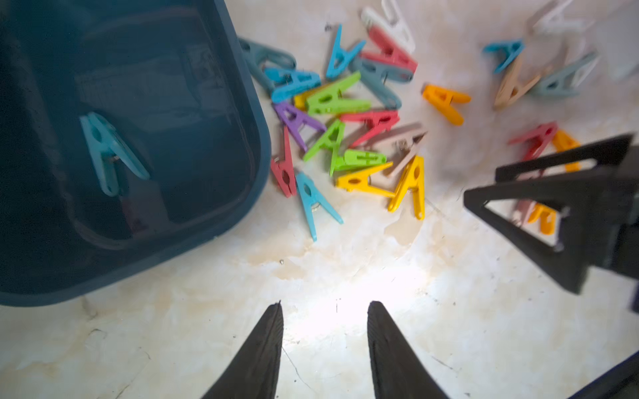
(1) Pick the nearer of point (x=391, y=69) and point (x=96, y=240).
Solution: Point (x=96, y=240).
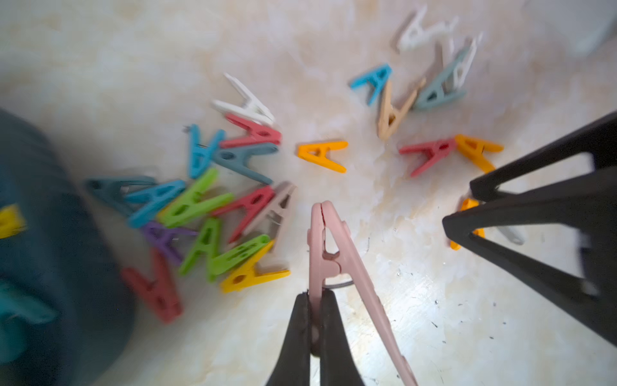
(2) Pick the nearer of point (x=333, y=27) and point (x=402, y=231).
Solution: Point (x=402, y=231).
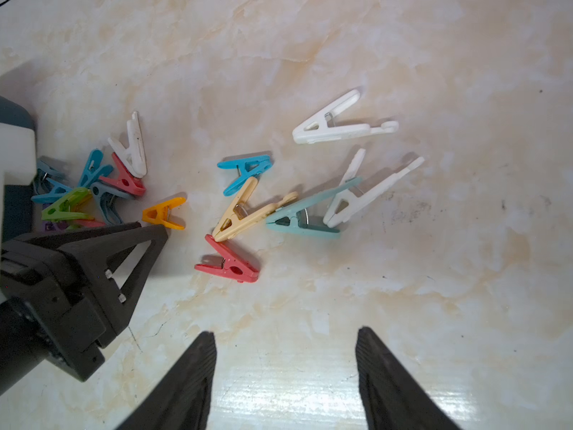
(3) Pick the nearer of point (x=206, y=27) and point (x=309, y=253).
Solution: Point (x=309, y=253).
